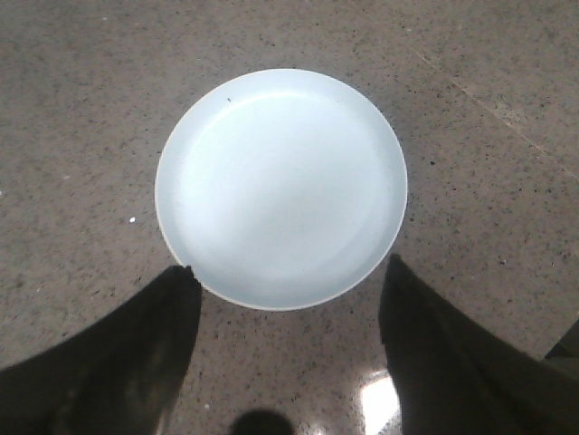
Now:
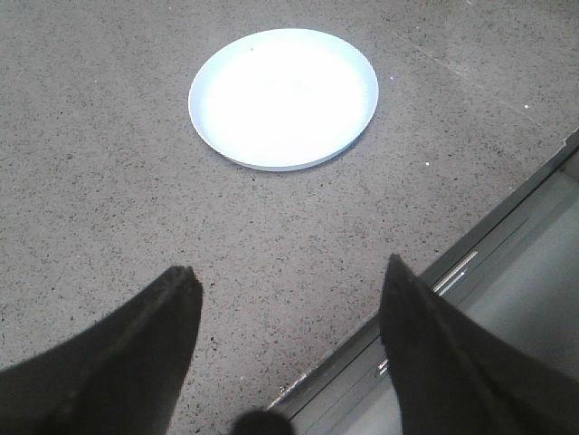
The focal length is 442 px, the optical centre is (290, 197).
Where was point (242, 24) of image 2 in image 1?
[209, 45]
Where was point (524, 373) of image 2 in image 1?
on the gripper
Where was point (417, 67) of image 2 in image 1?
[454, 116]
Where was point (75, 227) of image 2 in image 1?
hidden
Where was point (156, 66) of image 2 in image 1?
[103, 128]
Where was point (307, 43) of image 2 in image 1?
[303, 87]
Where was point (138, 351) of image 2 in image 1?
on the gripper
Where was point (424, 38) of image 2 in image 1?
[462, 62]
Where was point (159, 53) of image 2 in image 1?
[103, 103]
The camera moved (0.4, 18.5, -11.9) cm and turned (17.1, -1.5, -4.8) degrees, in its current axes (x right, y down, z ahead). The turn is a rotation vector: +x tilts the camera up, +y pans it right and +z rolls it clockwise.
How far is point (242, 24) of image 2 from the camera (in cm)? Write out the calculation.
Match in image 1: (209, 45)
Lens distortion: small
With the camera's turn undone = (209, 45) rotated by (-17.1, 1.5, 4.8) degrees = (232, 177)
Disparity in y = 177 − 24 = 153 px
Pixels from centre = 177 − 197 = -20 px
Depth = (focal length × move down − pixels from centre × move ahead) / disparity = (442 × 18.5 − (-20) × (-11.9)) / 153 = (8177 − 238) / 153 = 7939 / 153 = 51.9 cm
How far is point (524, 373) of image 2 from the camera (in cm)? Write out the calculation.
Match in image 1: it moves with the camera, so can't triangulate
Estimated depth ≈ 7.1 cm
